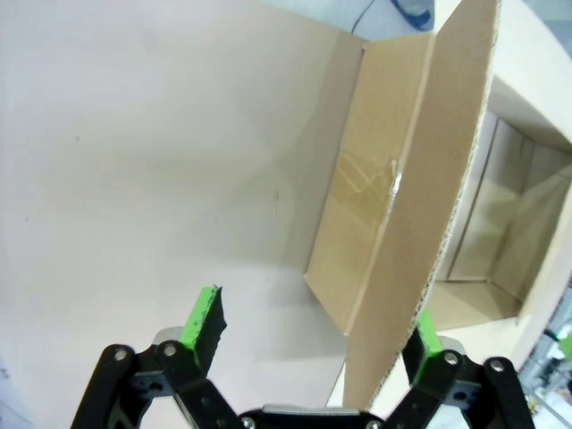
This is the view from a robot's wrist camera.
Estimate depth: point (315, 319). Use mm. 377 millimetres.
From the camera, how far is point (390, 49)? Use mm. 239 millimetres.
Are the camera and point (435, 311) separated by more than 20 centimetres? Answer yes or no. Yes.
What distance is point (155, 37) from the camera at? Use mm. 228 millimetres.
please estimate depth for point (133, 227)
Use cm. 27.8 centimetres.
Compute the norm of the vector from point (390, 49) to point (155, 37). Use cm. 19.8 centimetres.
